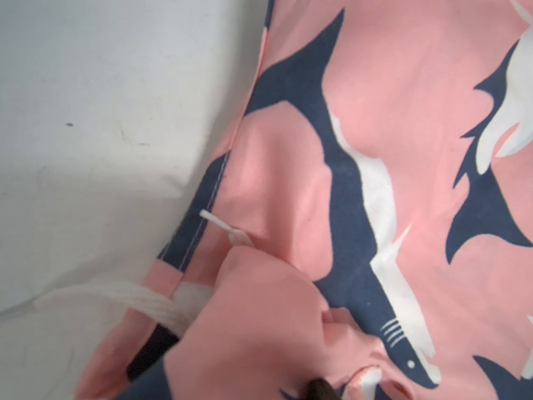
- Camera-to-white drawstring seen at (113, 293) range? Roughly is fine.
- 0.09 meters
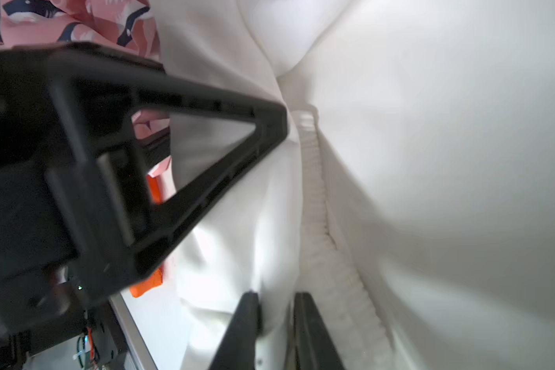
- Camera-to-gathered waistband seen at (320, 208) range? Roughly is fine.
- 0.12 meters
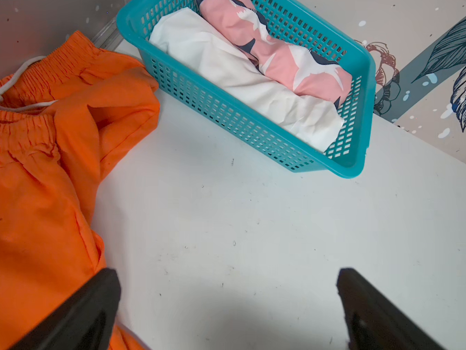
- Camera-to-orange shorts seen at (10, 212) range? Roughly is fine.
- 0.22 meters
